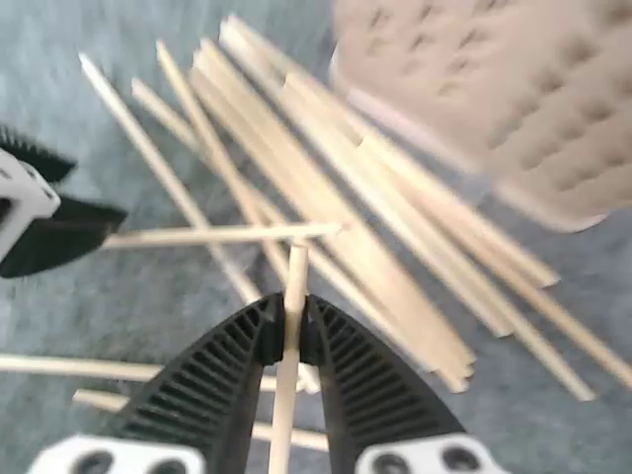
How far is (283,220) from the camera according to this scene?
0.208 metres

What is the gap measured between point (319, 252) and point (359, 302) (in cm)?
2.9

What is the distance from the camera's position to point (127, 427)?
81mm

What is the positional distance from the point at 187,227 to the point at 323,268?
69 millimetres

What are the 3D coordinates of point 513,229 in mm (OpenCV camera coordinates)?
(90, -1, 199)

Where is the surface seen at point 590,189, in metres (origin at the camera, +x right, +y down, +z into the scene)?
(0.098, -0.015, 0.158)

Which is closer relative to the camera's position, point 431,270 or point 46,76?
point 431,270

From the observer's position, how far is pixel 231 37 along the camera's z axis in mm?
227

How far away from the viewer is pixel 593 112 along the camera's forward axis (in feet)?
0.397

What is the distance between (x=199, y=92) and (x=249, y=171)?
1.91 inches

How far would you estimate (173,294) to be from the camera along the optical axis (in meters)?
0.211

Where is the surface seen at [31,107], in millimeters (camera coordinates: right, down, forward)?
(-146, -65, 233)

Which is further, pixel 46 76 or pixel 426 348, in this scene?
pixel 46 76

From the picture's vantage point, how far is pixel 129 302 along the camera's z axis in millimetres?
212

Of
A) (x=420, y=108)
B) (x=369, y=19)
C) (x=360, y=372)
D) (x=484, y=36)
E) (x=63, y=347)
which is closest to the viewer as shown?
(x=360, y=372)

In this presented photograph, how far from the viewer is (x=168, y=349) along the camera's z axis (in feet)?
0.678

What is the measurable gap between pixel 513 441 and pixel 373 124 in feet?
0.494

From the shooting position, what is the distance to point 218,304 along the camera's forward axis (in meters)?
0.208

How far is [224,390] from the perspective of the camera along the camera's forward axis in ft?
0.302

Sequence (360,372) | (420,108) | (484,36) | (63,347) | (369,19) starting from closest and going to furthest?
(360,372) → (484,36) → (369,19) → (420,108) → (63,347)

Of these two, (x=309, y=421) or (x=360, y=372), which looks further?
(x=309, y=421)

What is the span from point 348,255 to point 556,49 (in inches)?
4.55

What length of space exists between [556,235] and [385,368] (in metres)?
0.134
